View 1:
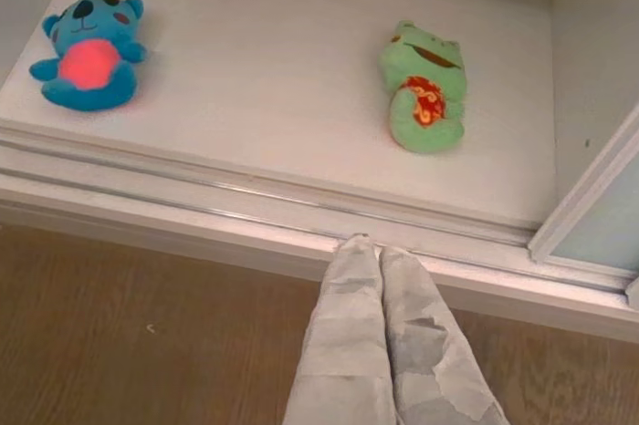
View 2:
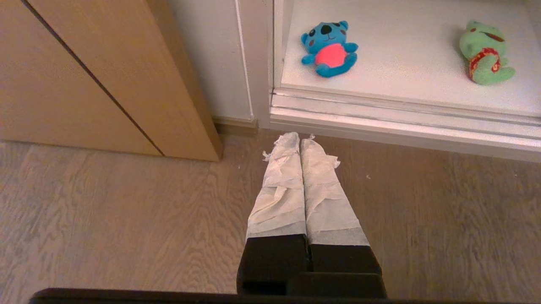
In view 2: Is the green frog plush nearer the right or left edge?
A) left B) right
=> B
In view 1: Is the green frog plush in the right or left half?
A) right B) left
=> A
